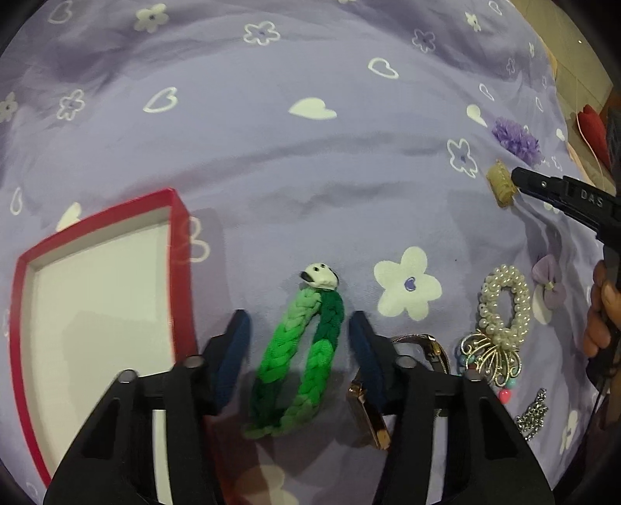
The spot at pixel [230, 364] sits 0.081m from the camera.
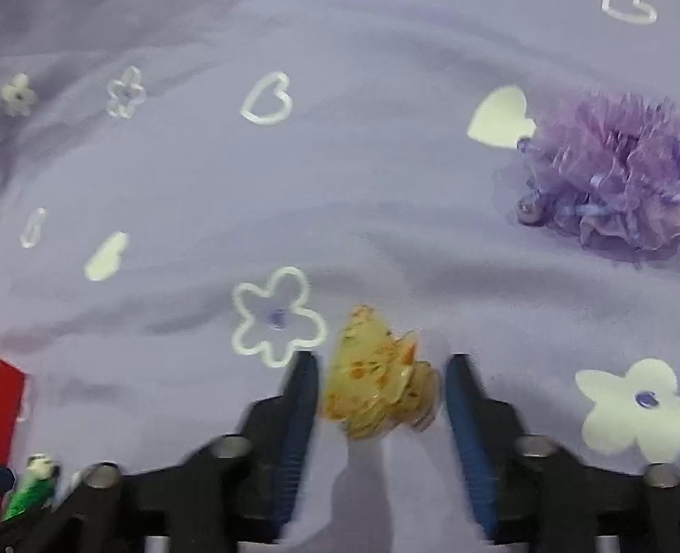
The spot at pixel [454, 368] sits 0.112m from the camera.
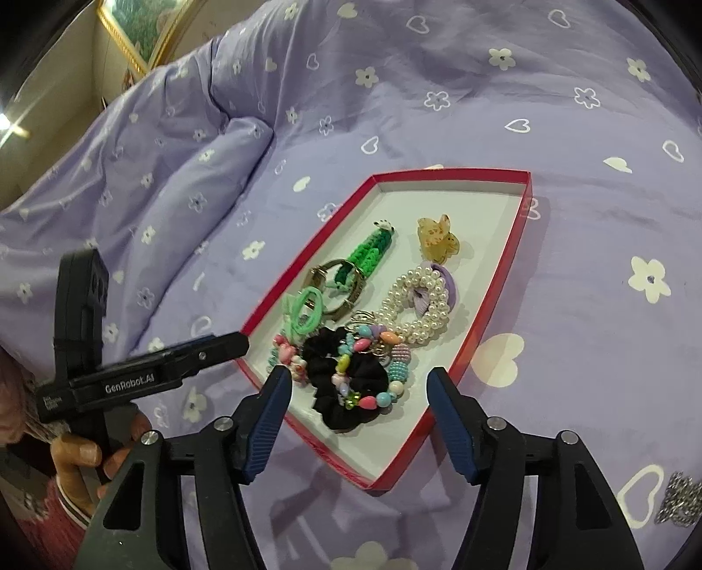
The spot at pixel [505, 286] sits 0.179m from the camera.
